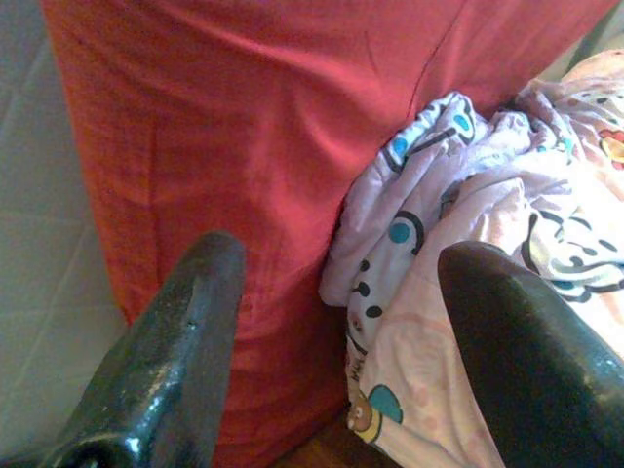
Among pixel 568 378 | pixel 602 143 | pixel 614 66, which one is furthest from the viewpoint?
pixel 614 66

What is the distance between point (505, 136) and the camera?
0.534 metres

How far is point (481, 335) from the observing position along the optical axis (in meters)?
0.082

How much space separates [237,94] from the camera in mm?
219

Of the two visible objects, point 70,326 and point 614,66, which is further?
point 614,66

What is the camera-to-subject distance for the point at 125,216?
0.274m

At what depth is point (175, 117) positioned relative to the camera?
218 mm

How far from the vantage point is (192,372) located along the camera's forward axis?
61 millimetres

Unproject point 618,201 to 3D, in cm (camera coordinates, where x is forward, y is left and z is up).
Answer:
(57.6, -45.4, 4.9)

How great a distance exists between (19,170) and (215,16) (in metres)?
0.257

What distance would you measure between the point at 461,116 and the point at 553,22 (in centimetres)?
21.6

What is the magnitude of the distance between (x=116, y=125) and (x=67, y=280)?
275 millimetres

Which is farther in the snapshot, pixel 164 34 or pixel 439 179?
pixel 439 179

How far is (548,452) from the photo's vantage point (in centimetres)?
6.2

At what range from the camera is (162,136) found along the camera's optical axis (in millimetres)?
225

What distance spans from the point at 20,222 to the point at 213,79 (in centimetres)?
26.9

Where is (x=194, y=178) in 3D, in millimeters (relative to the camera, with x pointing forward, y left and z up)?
(254, 77, 36)

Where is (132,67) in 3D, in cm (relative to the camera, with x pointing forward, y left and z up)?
(19.6, 9.1, 8.4)

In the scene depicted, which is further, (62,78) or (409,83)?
(409,83)

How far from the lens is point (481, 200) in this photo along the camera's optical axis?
1.440ft

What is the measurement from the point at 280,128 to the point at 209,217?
0.279 feet

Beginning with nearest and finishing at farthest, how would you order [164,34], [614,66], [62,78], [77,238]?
1. [164,34]
2. [62,78]
3. [77,238]
4. [614,66]

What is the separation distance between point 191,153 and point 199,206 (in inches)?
1.82
